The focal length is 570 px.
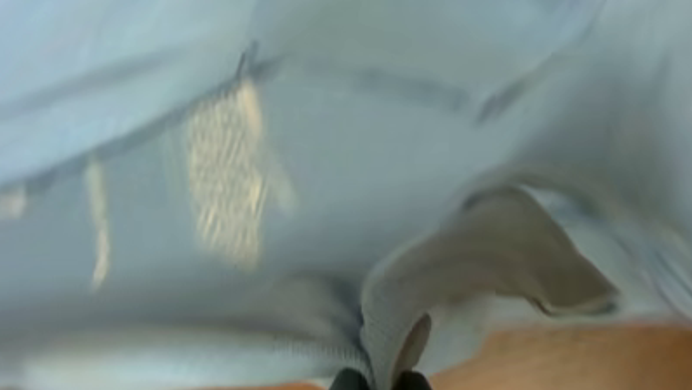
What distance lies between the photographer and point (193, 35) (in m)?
0.272

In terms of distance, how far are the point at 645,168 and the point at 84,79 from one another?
0.864 feet

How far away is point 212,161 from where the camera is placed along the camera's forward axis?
0.908 ft

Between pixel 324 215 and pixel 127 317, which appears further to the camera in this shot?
pixel 127 317

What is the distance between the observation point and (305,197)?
262 millimetres

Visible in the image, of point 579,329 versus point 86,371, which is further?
point 86,371

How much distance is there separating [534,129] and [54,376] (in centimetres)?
29.1

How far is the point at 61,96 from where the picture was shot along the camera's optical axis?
0.294 metres

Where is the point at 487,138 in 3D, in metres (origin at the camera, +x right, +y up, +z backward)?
(0.060, 0.024, -0.235)

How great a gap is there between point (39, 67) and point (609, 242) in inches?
11.20

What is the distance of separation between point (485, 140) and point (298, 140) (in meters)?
0.085

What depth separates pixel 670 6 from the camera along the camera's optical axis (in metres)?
0.206

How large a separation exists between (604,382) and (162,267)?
215 millimetres

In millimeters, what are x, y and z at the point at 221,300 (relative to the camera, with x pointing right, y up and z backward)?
(-61, -52, -283)

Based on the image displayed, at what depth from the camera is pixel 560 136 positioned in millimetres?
226

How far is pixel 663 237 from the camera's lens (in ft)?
0.703

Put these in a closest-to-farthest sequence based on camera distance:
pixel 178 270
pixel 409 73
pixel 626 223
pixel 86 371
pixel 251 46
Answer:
1. pixel 626 223
2. pixel 409 73
3. pixel 251 46
4. pixel 178 270
5. pixel 86 371

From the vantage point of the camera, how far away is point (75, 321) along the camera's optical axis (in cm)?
31.4

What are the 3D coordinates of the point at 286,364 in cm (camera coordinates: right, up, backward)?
(-2.9, -8.3, -27.8)

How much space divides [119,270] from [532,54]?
0.228m

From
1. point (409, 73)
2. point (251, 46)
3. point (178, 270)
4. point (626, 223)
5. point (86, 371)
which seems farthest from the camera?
point (86, 371)

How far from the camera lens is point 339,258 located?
25.9cm

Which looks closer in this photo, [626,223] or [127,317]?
[626,223]
